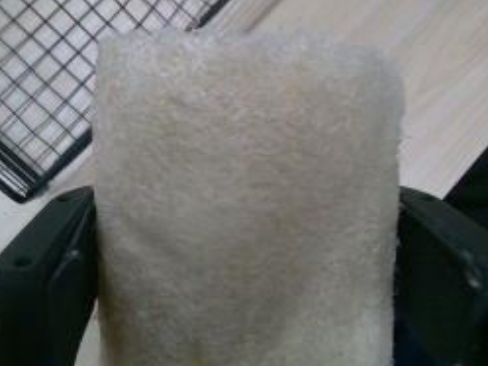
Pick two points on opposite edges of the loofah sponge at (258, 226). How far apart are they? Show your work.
Real size ≈ 5.6 cm
Edge pixels: (98, 226), (394, 226)
Apparent size = 394 − 98 = 296 px
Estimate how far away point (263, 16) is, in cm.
27.7
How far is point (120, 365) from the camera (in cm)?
8.2
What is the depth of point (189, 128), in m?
0.068
